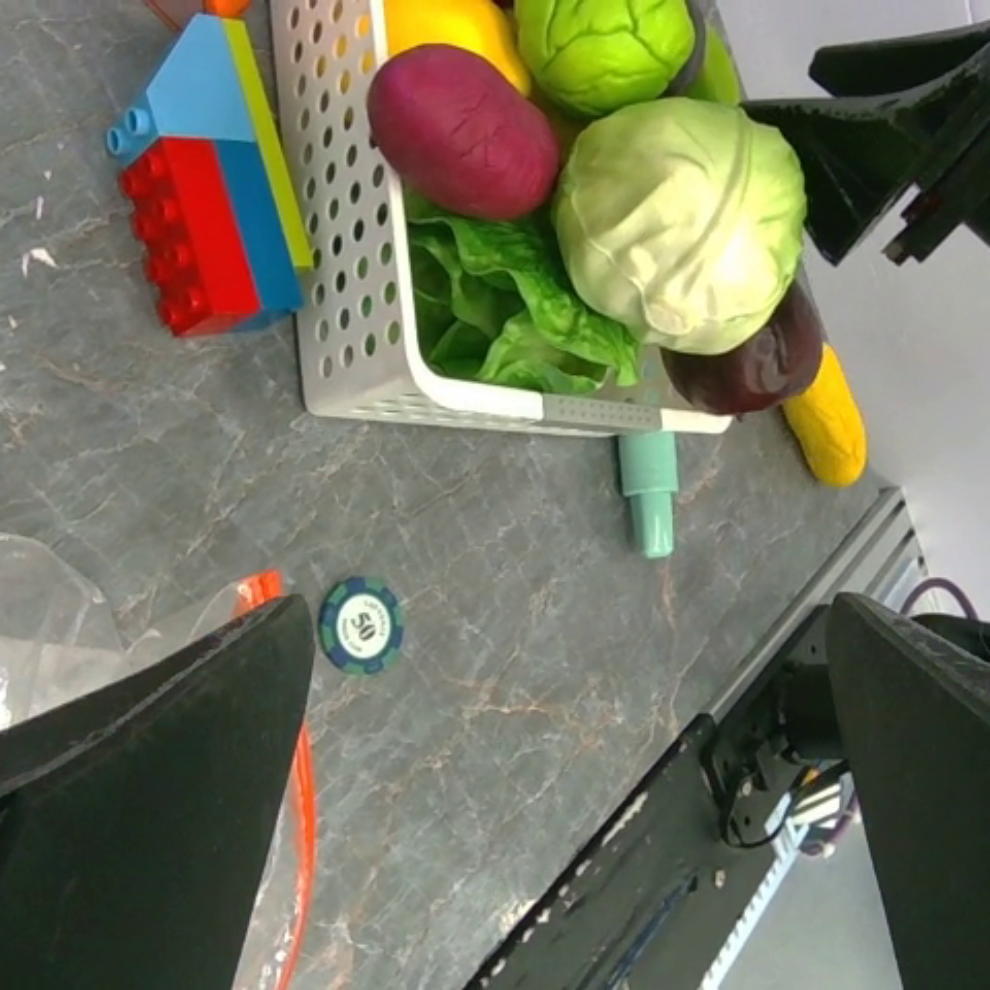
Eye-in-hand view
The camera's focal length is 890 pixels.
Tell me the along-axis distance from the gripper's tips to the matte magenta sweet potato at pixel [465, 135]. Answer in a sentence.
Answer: It's 7.4 inches.
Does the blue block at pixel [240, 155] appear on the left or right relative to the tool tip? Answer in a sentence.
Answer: I'm going with left.
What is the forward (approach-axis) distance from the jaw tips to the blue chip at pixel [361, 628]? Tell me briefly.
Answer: Around 4.4 inches forward.
